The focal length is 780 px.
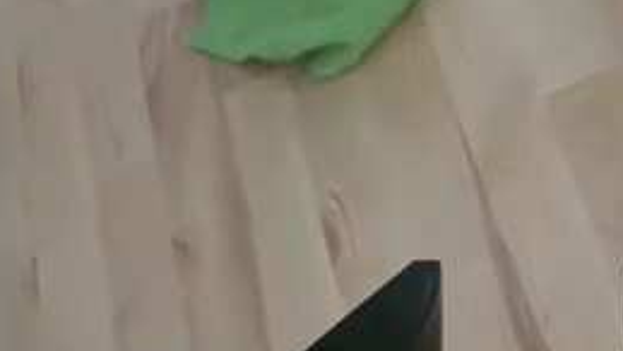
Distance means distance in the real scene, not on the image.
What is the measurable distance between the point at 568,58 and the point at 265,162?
185mm

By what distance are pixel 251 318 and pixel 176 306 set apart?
4.9cm

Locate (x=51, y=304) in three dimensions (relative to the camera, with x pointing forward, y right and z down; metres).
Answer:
(0.506, -0.150, 0.076)

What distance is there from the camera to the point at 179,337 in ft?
1.512

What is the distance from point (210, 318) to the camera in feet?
1.495

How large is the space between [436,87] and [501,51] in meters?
0.042

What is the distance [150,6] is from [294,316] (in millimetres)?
242

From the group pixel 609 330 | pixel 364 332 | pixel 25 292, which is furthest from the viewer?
pixel 25 292

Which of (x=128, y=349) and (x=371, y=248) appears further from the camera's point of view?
(x=128, y=349)

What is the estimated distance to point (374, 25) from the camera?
0.462 m

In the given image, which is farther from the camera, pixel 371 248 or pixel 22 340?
pixel 22 340

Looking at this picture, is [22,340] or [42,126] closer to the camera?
[22,340]

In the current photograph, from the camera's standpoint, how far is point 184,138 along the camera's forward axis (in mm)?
503

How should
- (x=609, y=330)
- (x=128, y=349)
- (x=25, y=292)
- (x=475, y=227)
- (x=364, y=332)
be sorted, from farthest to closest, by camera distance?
(x=25, y=292) → (x=128, y=349) → (x=475, y=227) → (x=609, y=330) → (x=364, y=332)

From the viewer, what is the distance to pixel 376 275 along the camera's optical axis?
419mm

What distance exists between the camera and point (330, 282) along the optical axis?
430mm

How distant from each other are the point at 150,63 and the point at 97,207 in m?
0.098

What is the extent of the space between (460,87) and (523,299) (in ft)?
0.409

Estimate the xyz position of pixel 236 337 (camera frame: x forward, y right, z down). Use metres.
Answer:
(0.445, -0.038, 0.089)

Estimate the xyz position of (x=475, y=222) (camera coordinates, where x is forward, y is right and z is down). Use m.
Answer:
(0.403, 0.087, 0.025)

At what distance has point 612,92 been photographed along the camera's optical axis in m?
0.391

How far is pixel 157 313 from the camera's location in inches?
18.57

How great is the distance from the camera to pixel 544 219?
1.269 feet
